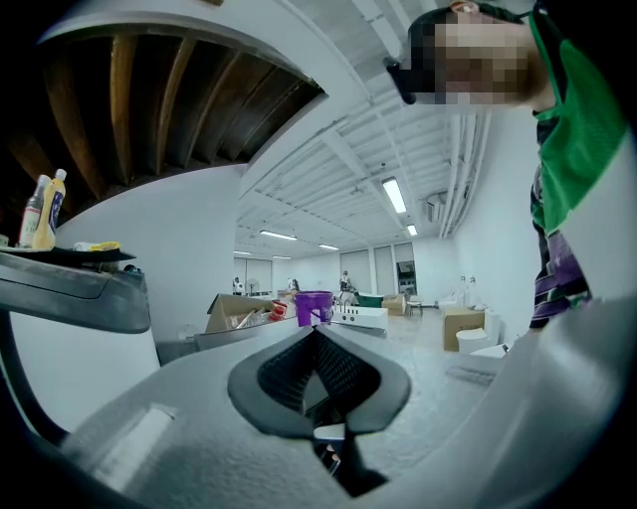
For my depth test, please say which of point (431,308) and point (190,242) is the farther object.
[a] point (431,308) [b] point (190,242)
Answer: [a] point (431,308)
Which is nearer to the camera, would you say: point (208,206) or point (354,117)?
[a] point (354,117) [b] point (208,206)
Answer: [a] point (354,117)
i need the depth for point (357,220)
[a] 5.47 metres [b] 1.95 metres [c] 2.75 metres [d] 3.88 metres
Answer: [d] 3.88 metres
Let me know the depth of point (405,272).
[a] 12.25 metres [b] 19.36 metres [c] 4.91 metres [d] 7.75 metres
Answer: [c] 4.91 metres
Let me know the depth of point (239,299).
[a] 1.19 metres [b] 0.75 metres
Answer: [a] 1.19 metres
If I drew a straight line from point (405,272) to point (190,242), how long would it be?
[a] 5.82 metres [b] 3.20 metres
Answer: [a] 5.82 metres
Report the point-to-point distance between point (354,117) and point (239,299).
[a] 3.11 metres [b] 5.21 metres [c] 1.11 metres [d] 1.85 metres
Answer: [d] 1.85 metres
